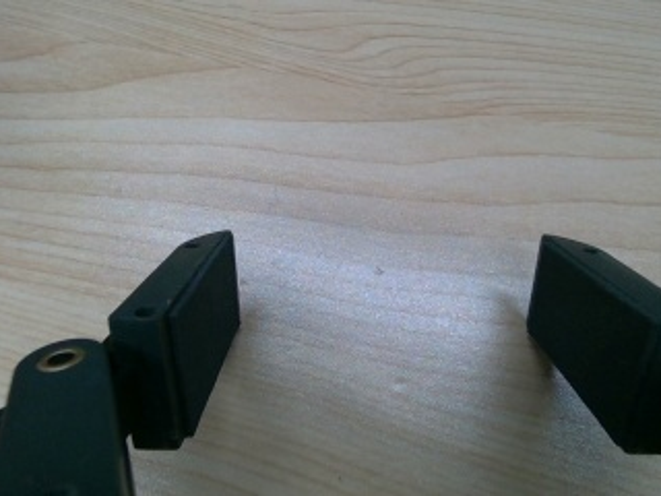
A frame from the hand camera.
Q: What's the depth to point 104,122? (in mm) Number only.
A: 137
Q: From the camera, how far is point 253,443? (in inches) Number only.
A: 4
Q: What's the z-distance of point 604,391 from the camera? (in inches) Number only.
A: 3
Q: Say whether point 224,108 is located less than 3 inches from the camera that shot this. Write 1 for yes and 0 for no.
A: 0
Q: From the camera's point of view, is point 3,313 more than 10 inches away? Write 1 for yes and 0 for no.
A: 0
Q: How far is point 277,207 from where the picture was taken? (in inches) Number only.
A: 5
